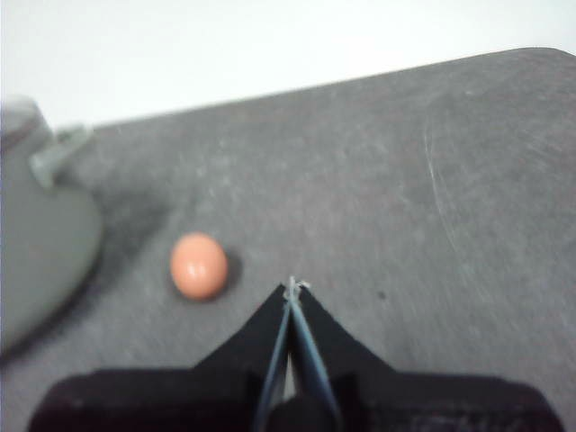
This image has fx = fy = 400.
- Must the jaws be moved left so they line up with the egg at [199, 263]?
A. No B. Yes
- B
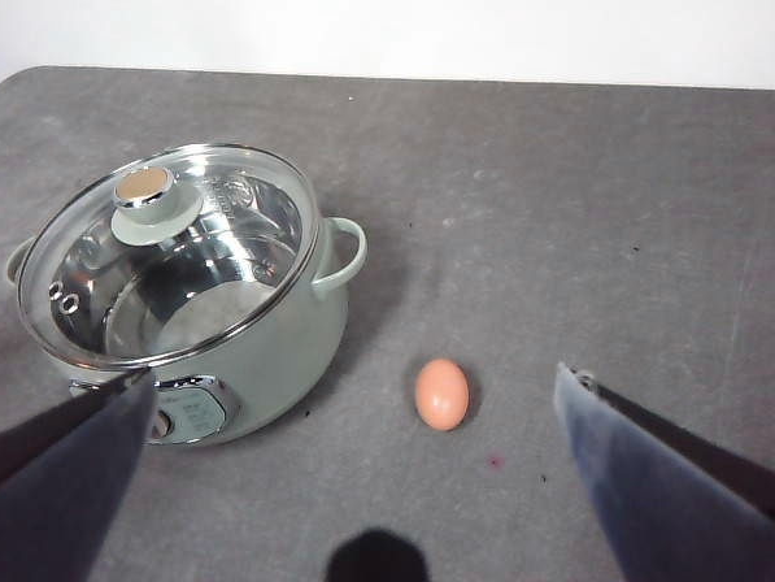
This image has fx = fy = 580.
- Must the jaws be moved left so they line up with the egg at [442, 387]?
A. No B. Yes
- A
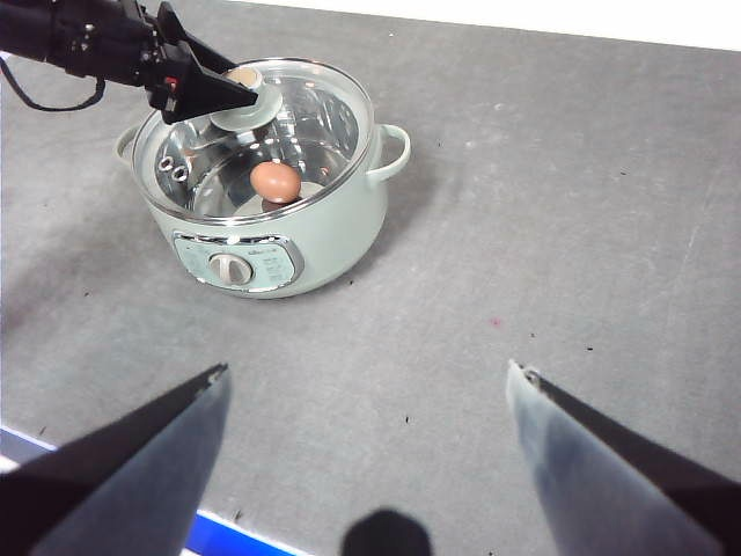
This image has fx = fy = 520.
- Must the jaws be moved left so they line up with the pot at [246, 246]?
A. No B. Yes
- B
